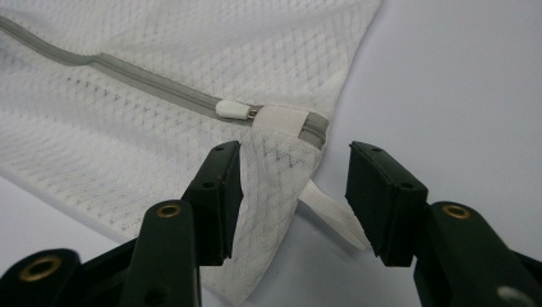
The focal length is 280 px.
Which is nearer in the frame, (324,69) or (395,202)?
(395,202)

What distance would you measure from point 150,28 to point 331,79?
127 millimetres

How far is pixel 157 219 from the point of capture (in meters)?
0.067

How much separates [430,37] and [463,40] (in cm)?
2.0

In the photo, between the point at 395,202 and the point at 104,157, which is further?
the point at 104,157

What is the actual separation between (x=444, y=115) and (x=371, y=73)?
0.148ft

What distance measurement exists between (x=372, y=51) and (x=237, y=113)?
0.093m

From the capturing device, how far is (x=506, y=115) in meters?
0.147

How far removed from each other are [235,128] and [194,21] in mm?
95

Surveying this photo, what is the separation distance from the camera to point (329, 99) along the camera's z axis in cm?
15.3

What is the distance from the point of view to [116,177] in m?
0.146

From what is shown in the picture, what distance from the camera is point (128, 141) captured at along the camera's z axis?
6.15 inches

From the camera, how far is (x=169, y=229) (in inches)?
2.49

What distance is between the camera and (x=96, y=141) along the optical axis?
6.37 inches

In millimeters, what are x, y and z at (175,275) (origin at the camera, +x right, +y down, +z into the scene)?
(-18, 23, 52)

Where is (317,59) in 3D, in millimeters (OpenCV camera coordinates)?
(28, -56, 163)

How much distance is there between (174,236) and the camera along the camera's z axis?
0.062 m

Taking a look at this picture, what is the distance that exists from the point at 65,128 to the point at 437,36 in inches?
9.36

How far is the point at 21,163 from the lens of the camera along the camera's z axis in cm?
15.6

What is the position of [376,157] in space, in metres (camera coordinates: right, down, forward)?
(0.034, 0.001, 0.087)

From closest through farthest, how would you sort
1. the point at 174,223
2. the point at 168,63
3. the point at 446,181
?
the point at 174,223
the point at 446,181
the point at 168,63

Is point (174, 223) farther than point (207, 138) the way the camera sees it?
No

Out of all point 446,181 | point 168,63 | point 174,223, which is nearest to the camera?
point 174,223
